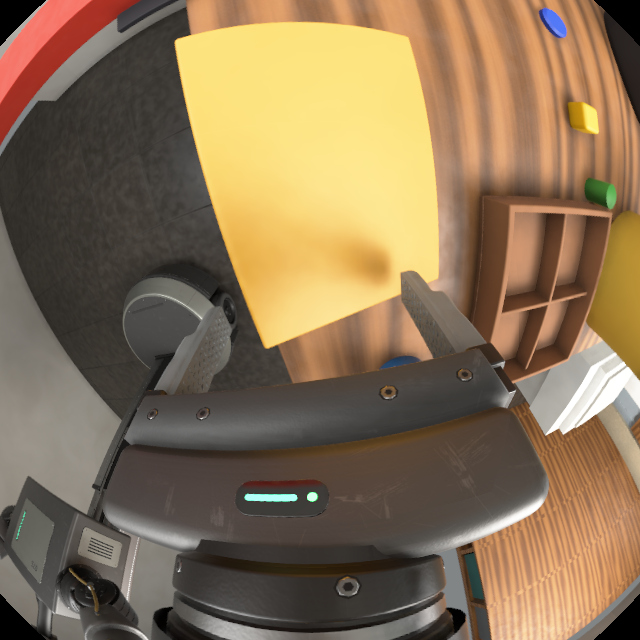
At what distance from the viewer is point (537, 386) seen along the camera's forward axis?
1.091 m

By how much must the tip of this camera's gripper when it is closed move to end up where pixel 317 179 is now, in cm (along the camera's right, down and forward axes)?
(0.4, -6.1, -3.6)

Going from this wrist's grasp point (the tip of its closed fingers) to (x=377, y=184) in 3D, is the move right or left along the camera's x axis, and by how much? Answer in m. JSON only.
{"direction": "right", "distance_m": 0.039}

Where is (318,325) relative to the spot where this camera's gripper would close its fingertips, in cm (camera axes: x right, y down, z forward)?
(0.5, 1.4, 0.6)

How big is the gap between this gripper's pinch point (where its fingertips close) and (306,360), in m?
0.180

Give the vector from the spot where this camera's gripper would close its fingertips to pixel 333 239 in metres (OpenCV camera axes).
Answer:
(0.013, -0.034, -0.017)

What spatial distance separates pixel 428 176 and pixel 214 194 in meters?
0.130

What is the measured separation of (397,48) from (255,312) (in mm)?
190

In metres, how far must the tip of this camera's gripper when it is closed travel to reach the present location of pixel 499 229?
0.197

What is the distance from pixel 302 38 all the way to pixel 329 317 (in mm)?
168

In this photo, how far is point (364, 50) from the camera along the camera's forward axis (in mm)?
83

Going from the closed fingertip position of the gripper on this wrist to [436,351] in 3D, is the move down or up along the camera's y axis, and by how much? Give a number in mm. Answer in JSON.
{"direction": "down", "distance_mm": 24}

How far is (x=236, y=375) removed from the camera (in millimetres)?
1393

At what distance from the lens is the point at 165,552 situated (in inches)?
59.09

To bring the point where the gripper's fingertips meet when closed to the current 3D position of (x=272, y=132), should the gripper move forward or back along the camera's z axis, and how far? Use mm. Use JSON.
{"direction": "back", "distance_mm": 56}

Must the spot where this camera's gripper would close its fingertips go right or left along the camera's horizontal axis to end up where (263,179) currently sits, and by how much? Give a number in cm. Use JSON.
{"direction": "left", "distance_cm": 2.1}

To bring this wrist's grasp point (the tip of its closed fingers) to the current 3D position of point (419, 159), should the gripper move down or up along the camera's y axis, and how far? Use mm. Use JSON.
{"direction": "up", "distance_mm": 91}

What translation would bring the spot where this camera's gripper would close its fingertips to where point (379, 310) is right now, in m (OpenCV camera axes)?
(0.073, 0.000, 0.130)

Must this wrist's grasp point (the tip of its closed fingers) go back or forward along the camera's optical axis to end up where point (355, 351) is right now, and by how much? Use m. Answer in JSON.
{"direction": "forward", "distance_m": 0.162}

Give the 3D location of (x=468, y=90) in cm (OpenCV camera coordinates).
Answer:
(14.5, -22.4, 14.4)
